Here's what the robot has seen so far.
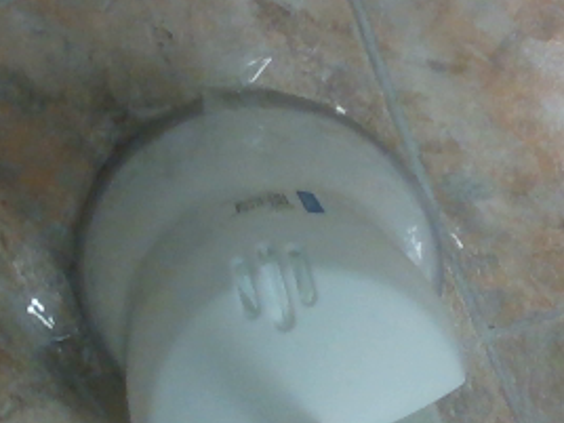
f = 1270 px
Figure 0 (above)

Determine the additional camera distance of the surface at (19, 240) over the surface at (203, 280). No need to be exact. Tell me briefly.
Around 0.14 m deeper.
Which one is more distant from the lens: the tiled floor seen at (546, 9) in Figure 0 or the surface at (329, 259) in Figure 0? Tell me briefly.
The tiled floor seen at (546, 9) in Figure 0 is deeper.
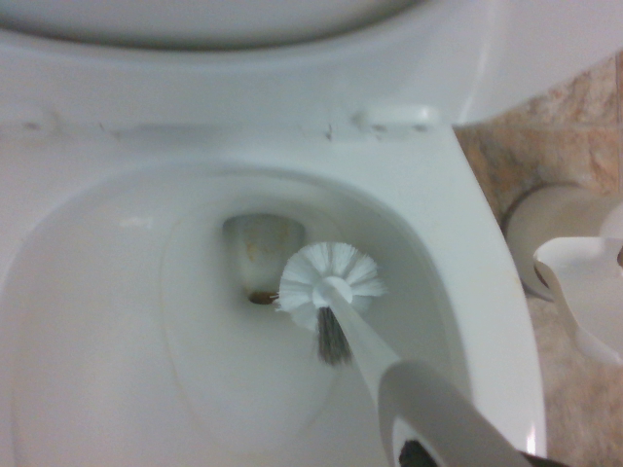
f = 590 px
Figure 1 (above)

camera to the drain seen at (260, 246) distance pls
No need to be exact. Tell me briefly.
It's about 0.62 m away.
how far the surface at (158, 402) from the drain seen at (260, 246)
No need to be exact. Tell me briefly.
Approximately 0.20 m.
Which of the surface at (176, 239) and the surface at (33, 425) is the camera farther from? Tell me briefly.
That would be the surface at (176, 239).
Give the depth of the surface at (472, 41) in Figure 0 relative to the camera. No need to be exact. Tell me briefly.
Its depth is about 0.49 m.
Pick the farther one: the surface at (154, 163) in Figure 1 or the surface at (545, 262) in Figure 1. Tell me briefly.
Farther: the surface at (545, 262) in Figure 1
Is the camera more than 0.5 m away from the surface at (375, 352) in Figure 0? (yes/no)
No
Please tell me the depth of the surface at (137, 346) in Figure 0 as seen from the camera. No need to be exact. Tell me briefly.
It's roughly 0.36 m from the lens.
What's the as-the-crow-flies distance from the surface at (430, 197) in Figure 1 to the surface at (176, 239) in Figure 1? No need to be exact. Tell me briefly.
About 0.26 m apart.
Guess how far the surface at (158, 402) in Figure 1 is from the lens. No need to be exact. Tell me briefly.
It's 0.49 m away.
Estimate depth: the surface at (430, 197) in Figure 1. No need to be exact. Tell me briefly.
0.33 m.
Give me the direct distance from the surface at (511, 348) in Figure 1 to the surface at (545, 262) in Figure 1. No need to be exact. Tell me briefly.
~0.33 m
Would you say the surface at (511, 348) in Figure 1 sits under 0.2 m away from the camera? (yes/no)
No
